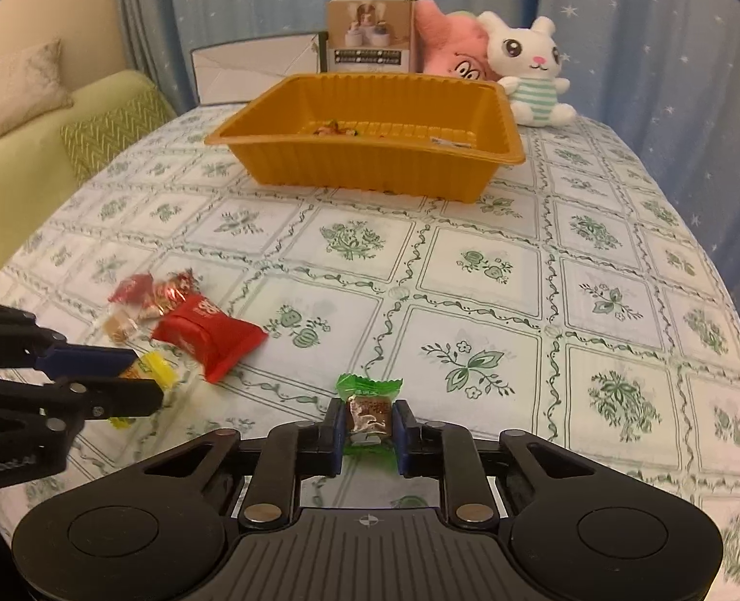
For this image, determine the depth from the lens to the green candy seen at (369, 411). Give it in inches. 5.2 in
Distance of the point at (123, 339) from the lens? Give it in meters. 0.200 m
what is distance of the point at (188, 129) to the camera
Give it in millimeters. 486 mm
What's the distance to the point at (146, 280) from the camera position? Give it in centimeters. 22.4 cm
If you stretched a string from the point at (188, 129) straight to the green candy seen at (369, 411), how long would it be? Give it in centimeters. 56.1 cm
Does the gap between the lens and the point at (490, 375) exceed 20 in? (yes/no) no
